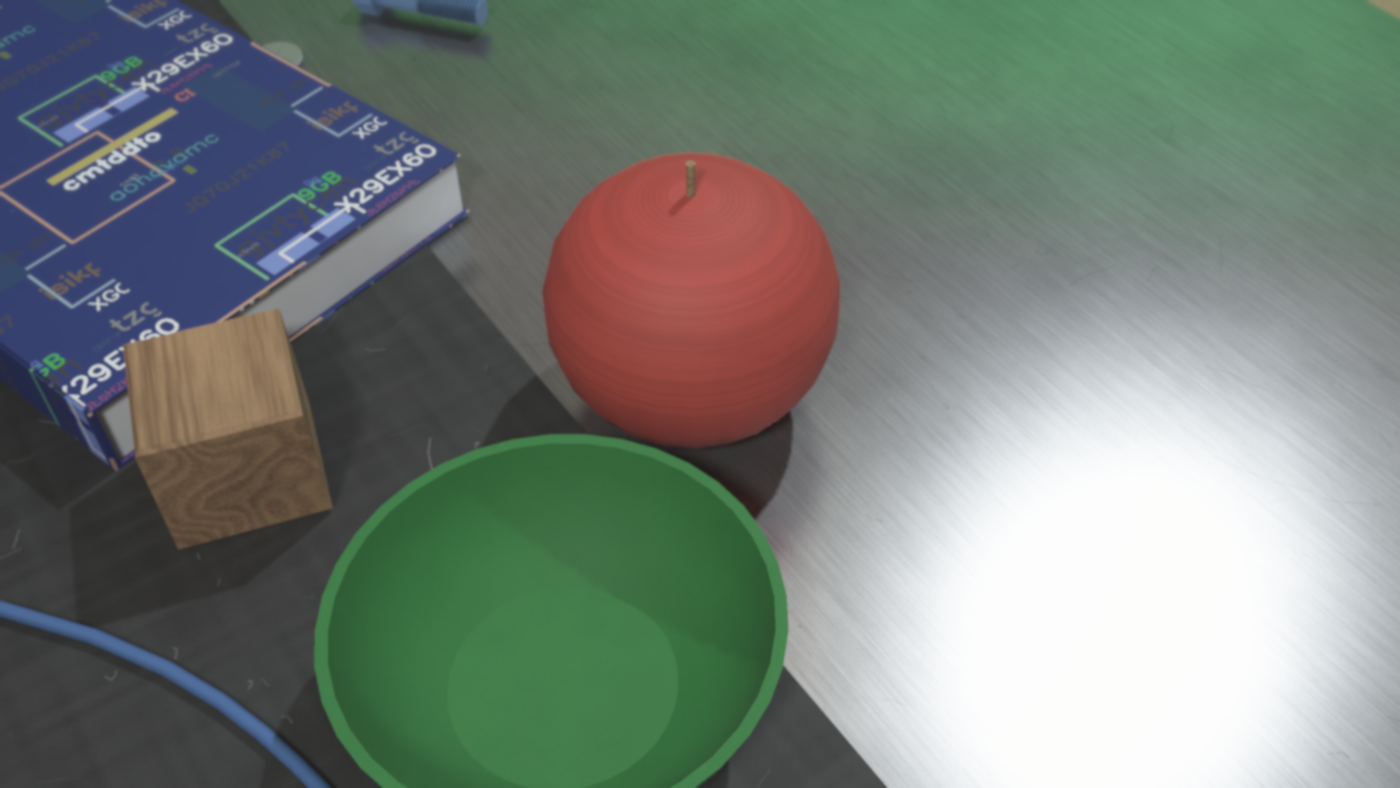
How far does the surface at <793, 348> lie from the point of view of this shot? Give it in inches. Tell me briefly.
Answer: 14.4 inches, roughly.
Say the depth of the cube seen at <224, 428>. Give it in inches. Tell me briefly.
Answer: Approximately 14.0 inches.
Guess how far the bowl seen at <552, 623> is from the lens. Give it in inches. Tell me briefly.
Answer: Roughly 14.2 inches.
